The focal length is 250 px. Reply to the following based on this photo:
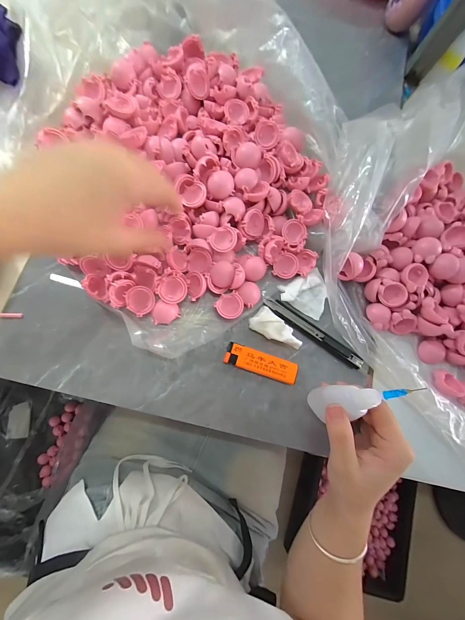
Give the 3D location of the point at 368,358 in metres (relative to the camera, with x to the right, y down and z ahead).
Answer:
(0.158, 0.057, 0.289)

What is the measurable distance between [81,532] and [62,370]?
9.06 inches

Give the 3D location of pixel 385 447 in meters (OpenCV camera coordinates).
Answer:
(0.132, 0.119, 0.214)

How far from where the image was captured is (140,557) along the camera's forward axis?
261 mm

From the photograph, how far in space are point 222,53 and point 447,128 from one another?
0.965 ft

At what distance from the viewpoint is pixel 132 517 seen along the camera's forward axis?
0.31 metres

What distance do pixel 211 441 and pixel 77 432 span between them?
0.57 metres

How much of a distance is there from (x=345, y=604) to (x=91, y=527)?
305 millimetres

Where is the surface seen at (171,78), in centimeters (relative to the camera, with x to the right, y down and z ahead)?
(-7.5, -28.6, 30.7)

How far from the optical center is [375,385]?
0.29m

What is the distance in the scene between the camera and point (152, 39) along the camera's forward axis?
1.075 feet

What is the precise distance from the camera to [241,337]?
0.28m

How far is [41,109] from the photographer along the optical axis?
27.7 cm

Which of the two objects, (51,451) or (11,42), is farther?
(51,451)

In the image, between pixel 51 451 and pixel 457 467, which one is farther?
pixel 51 451

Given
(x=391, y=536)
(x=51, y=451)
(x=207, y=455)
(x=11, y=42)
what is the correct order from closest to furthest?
(x=11, y=42)
(x=207, y=455)
(x=51, y=451)
(x=391, y=536)

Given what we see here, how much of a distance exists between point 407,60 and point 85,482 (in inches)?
32.58

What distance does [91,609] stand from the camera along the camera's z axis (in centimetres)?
17.6

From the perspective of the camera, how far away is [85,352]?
259 mm

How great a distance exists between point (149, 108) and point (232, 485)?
522 mm

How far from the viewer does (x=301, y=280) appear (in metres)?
0.30

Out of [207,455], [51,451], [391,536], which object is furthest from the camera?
[391,536]
